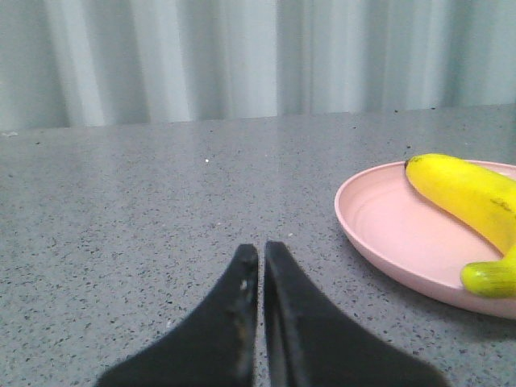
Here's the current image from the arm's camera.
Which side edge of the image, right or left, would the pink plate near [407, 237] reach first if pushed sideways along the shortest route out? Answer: right
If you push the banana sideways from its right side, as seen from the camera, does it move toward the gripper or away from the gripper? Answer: toward the gripper
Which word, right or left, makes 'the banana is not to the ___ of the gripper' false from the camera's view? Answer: right
